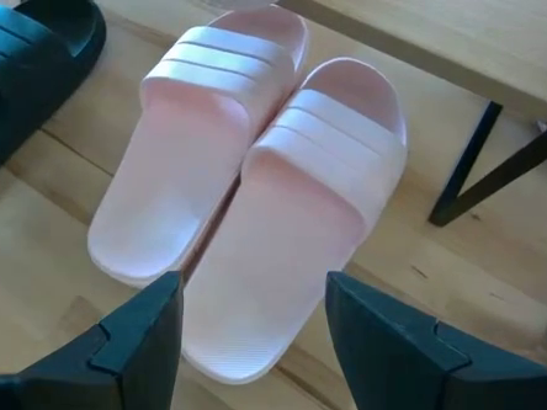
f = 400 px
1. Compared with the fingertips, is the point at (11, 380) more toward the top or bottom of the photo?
The point at (11, 380) is nearer the bottom of the photo than the fingertips.
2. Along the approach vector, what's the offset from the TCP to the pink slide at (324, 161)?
Along the tool axis, the pink slide at (324, 161) sits beyond the tool tip by 15.0 centimeters.
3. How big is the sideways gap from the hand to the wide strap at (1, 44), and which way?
Seen from the wrist camera, the wide strap at (1, 44) is offset from the fingertips by 18.2 centimeters to the left.
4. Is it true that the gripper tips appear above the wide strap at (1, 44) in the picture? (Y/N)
N.
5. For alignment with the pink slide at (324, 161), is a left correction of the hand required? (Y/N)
N
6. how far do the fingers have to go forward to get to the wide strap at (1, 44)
Moving straight along its axis, the tool tip reaches the level of the wide strap at (1, 44) after 23.4 centimeters.
